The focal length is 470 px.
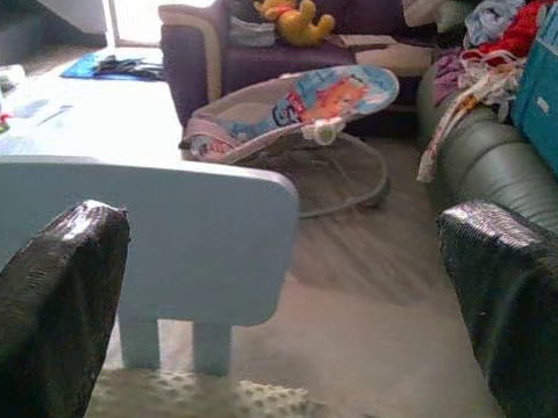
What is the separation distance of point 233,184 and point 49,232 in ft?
1.34

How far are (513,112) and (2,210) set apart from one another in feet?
3.24

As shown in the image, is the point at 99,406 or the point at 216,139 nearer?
the point at 99,406

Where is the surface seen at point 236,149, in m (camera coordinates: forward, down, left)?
(1.341, -0.170, 0.119)

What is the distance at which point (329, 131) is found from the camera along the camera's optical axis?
52.31 inches

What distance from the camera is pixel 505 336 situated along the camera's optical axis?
0.08 metres

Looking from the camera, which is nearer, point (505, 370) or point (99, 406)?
point (505, 370)

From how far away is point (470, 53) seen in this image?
4.185 feet

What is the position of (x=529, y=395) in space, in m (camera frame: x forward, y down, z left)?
(0.079, 0.029, -0.040)

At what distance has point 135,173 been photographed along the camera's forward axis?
1.596 feet

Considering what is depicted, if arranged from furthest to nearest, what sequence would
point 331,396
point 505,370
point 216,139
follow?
1. point 216,139
2. point 331,396
3. point 505,370

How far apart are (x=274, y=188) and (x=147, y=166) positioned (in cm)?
13.4

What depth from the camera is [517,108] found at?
40.18 inches

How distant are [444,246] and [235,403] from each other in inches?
19.08

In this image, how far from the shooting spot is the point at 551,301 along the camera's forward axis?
2.79 inches

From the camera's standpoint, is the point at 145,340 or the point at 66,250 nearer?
the point at 66,250

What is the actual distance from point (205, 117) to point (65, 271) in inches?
60.56

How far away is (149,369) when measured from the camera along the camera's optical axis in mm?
572

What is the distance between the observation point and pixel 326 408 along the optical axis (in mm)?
977

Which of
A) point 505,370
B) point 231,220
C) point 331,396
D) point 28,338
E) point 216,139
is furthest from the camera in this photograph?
point 216,139

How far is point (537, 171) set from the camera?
89.6 cm

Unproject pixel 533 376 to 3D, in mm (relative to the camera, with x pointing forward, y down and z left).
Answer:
(78, 26, -39)

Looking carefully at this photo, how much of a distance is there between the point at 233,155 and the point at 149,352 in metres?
0.82
